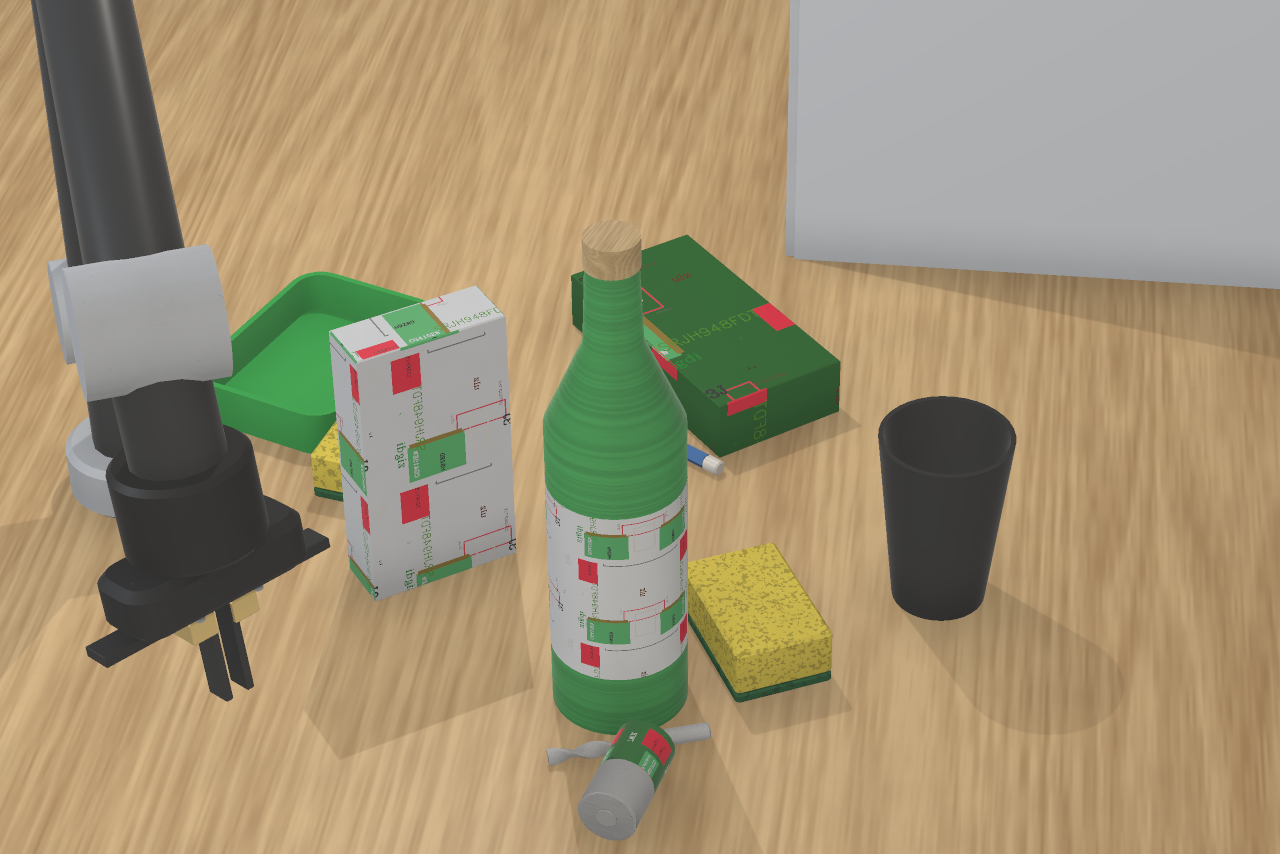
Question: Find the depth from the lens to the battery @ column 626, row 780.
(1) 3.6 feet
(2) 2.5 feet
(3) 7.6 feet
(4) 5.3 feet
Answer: (4) 5.3 feet

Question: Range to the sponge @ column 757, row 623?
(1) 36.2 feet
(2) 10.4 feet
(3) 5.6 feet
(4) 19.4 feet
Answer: (3) 5.6 feet

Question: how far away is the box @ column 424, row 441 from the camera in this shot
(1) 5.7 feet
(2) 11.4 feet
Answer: (1) 5.7 feet

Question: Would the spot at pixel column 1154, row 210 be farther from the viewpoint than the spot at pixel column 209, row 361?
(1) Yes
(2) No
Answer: (1) Yes

